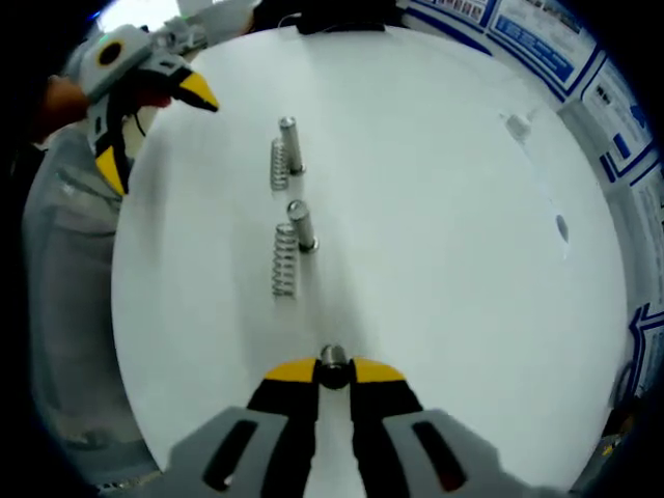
Camera-to-spot at (201, 418) range? -> 12.2cm
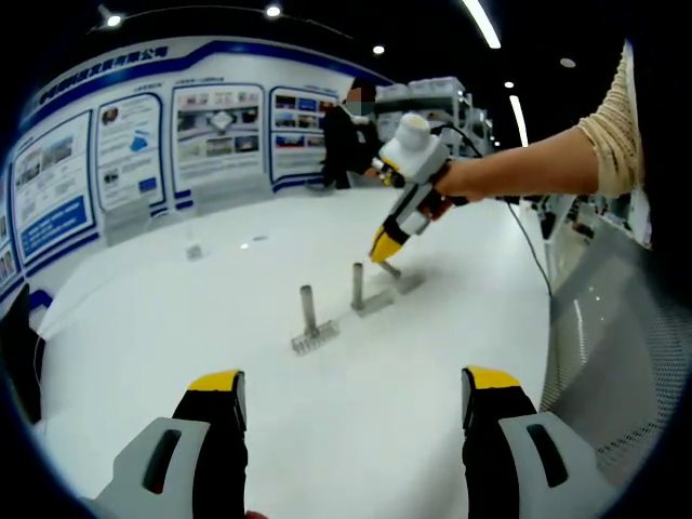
Camera-to-spot at (367, 190) range? -> 134.0cm
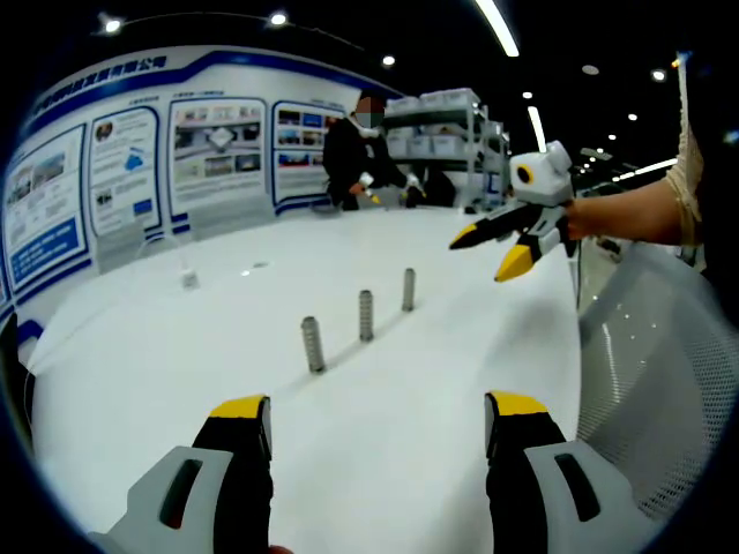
Camera-to-spot at (233, 245) range? -> 71.8cm
